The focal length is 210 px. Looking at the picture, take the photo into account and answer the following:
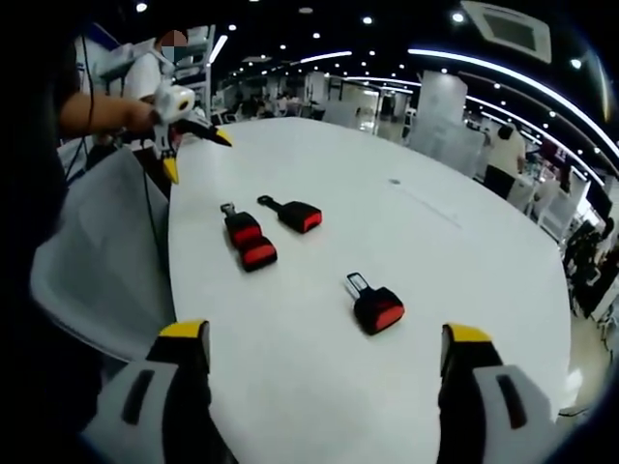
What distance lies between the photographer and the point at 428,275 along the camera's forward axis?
0.952 feet

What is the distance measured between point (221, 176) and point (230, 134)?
73.2cm

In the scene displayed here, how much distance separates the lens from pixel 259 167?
59.2 centimetres

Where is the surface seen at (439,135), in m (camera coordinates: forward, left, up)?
(2.570, -1.973, 1.629)

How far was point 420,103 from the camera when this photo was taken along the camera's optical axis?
369.7cm

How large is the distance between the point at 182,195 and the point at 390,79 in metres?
6.364

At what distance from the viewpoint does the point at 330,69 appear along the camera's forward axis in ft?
15.248

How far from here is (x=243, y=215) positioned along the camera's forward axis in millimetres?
335

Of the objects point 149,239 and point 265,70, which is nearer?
point 149,239

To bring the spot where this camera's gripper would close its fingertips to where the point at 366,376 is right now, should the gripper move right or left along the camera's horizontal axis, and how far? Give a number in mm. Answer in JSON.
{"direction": "right", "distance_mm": 47}

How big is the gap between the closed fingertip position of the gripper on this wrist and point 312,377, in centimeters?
9.2

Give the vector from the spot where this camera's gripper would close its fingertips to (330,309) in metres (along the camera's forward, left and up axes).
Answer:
(0.112, -0.012, -0.027)

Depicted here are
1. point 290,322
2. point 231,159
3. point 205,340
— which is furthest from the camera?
point 231,159

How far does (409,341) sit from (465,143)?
3.220 meters

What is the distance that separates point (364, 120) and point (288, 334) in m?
5.677

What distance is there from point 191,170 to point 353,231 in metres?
0.583

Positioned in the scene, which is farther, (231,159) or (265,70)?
(265,70)

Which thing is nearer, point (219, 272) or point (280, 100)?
point (219, 272)

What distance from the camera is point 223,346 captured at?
18.4 cm

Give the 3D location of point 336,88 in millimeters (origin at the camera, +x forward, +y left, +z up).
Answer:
(4796, -552, 4322)

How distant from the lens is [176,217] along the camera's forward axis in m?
0.363

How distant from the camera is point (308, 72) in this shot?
4.679 meters

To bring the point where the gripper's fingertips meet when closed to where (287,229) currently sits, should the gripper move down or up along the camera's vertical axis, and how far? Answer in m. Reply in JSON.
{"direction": "up", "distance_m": 0.074}

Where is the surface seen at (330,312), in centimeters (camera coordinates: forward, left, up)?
(23.4, -1.6, -9.1)

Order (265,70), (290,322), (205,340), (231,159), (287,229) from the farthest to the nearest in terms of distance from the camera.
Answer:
(265,70), (231,159), (287,229), (290,322), (205,340)

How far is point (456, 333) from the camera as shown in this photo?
0.084m

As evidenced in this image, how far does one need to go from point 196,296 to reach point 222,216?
190mm
